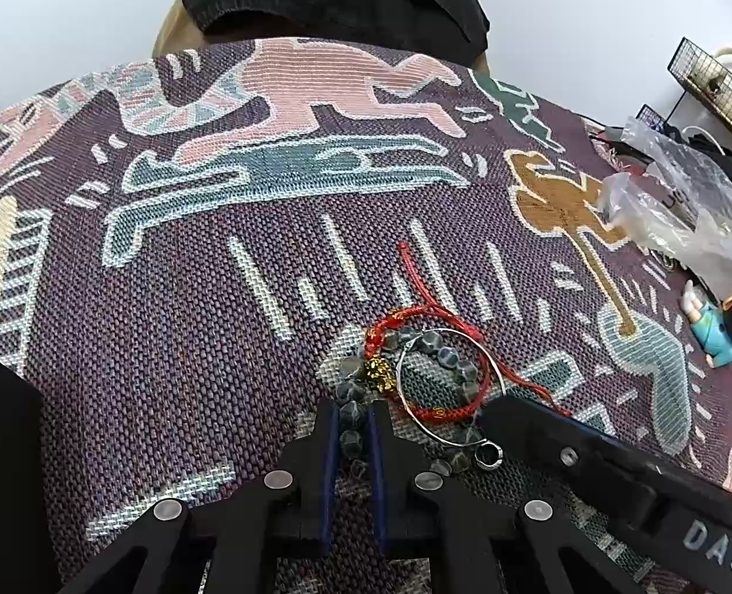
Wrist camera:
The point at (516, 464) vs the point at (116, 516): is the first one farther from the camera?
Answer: yes
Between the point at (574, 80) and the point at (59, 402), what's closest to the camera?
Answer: the point at (59, 402)
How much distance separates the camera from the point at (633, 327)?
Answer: 196 mm
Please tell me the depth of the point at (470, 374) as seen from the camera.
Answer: 144 mm
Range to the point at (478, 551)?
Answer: 53 mm
